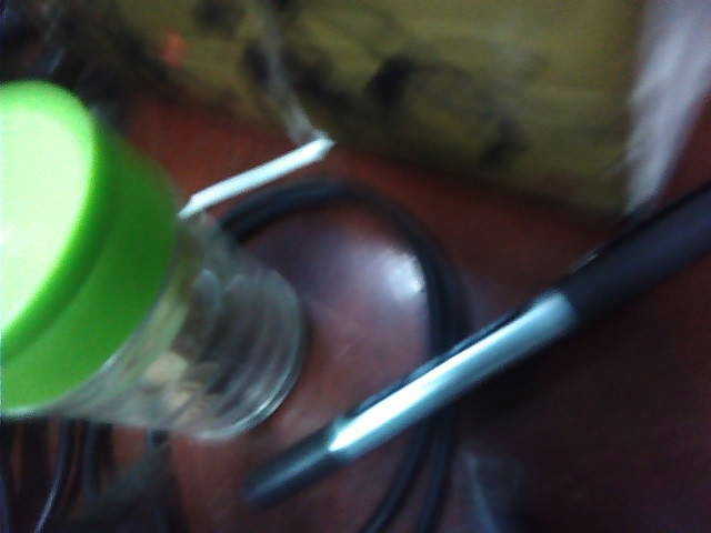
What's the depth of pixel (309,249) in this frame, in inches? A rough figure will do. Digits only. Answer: 6
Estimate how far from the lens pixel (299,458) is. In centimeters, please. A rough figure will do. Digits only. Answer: 11
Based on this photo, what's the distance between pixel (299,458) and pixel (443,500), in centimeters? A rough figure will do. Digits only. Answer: 3
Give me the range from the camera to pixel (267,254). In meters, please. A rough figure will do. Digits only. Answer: 0.14
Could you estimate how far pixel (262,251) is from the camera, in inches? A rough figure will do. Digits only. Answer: 6
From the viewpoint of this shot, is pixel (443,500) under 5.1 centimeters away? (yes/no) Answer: No
